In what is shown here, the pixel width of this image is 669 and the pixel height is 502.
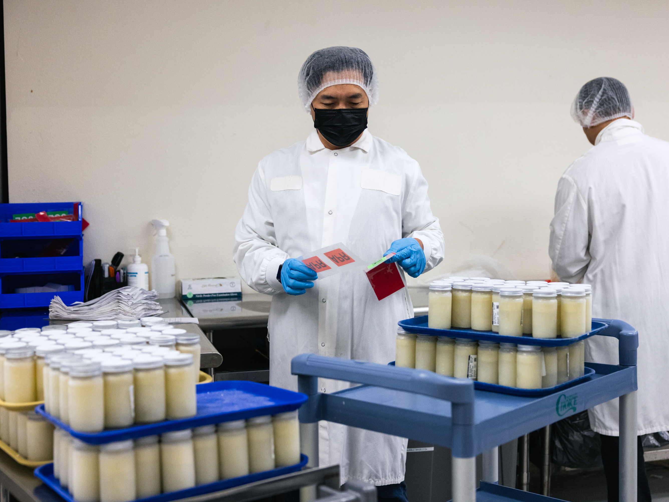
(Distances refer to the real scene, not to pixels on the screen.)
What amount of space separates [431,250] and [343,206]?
337 millimetres

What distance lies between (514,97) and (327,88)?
180 centimetres

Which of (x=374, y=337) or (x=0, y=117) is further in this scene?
(x=0, y=117)

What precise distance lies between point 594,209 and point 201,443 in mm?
1933

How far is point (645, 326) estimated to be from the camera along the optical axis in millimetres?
2375

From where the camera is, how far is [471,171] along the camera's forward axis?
11.6 feet

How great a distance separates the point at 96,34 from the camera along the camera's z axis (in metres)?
2.94

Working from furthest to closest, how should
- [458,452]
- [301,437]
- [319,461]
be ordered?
[319,461] → [301,437] → [458,452]

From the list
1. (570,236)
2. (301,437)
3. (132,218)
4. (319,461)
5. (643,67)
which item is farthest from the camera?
(643,67)

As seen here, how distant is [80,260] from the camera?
8.43 feet

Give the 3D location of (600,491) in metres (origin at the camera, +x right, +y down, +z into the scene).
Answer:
(1.34, 1.21, 3.15)

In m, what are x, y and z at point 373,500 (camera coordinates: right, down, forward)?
(0.07, 0.42, 1.06)

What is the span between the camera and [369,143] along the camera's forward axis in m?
2.24

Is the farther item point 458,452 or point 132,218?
point 132,218

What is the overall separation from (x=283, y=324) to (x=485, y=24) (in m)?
2.27

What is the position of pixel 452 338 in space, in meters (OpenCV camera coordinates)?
(0.29, 0.22, 1.55)

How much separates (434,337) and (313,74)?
3.50 ft

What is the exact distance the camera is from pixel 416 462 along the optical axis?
101 inches

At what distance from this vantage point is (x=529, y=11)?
3556 mm

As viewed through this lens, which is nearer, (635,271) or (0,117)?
(635,271)

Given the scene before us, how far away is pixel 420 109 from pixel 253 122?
3.00ft

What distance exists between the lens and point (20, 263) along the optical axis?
8.19 ft

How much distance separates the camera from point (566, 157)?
3.68 m
